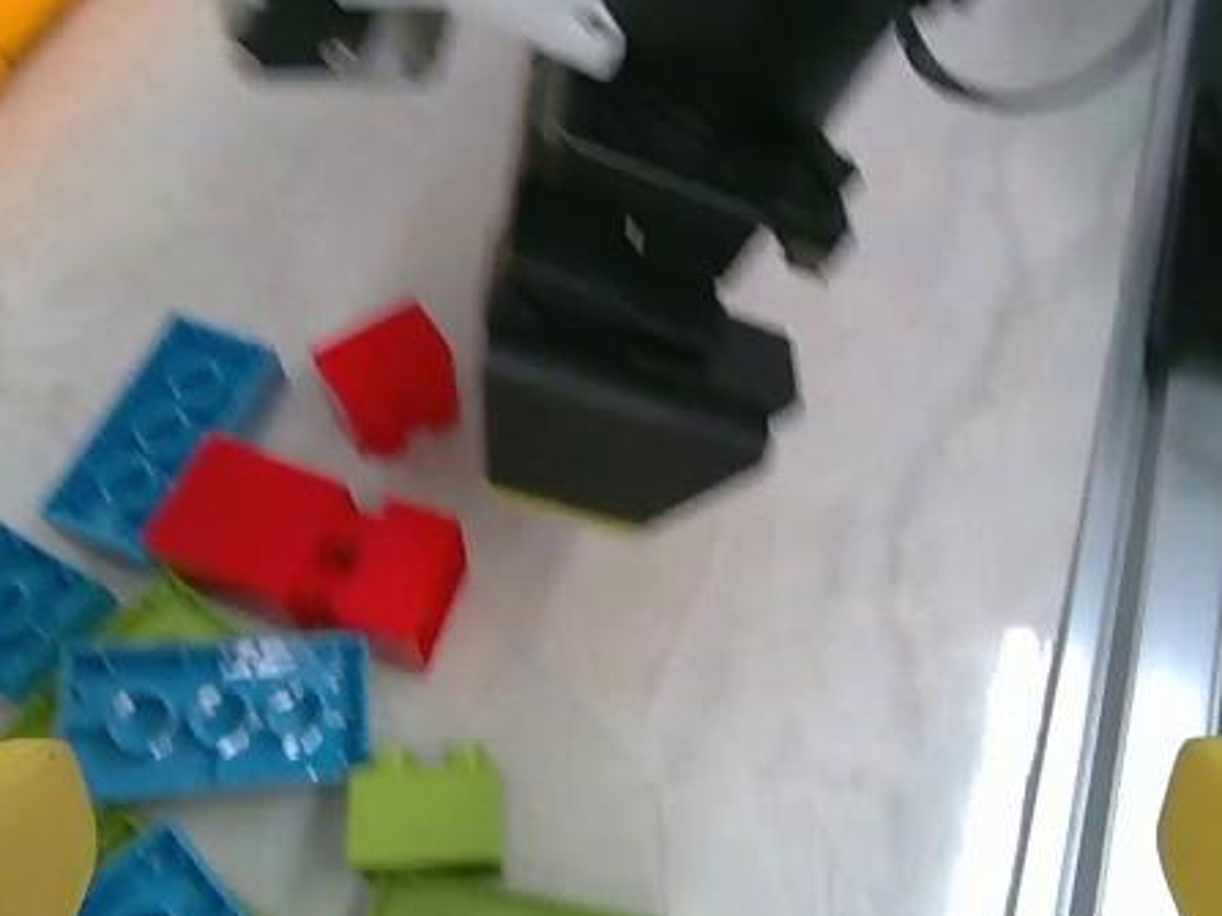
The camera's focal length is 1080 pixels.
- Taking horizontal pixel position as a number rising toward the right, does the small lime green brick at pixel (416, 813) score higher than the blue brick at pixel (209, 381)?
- yes
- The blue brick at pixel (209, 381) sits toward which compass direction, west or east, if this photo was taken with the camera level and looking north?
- west
